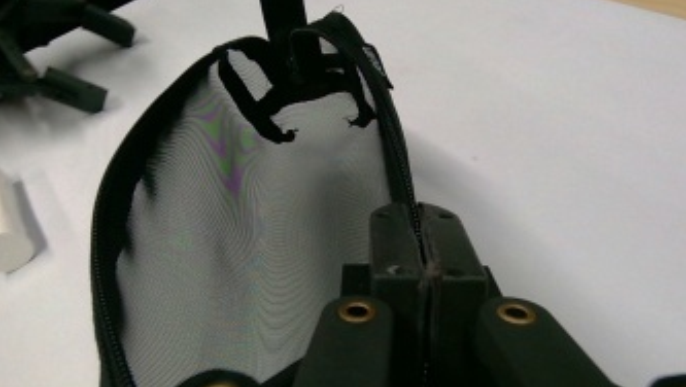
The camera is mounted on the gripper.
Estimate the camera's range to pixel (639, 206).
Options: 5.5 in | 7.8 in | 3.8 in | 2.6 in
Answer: 7.8 in
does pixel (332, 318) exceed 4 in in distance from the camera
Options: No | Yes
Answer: No
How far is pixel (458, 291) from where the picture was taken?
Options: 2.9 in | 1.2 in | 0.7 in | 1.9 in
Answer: 2.9 in
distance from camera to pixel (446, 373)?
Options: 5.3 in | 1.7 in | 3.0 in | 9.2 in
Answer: 3.0 in
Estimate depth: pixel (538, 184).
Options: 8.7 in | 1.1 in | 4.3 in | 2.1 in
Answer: 8.7 in
